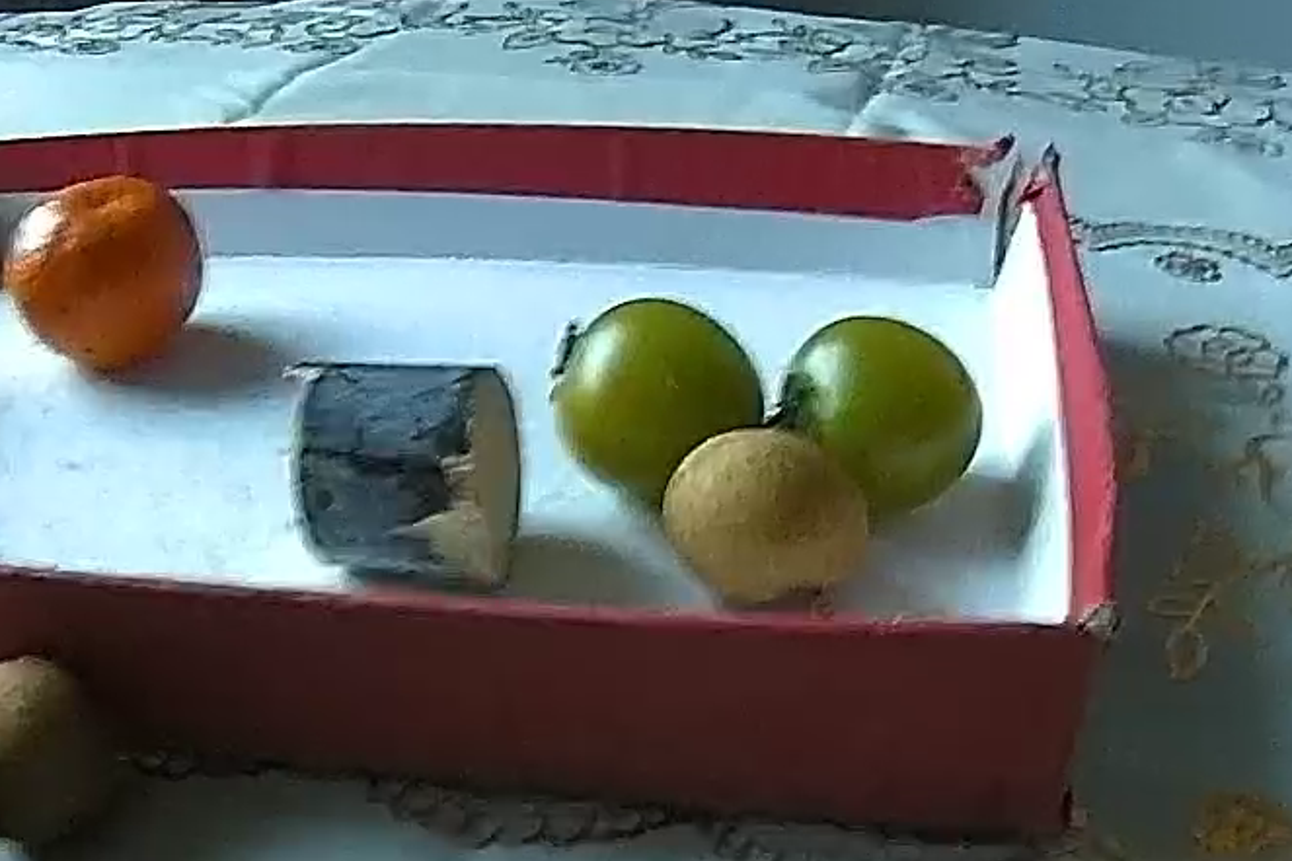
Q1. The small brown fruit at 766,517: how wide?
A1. Approx. 2.7cm

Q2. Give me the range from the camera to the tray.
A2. Approx. 25.2cm

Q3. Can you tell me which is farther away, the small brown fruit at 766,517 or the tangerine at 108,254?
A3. The tangerine

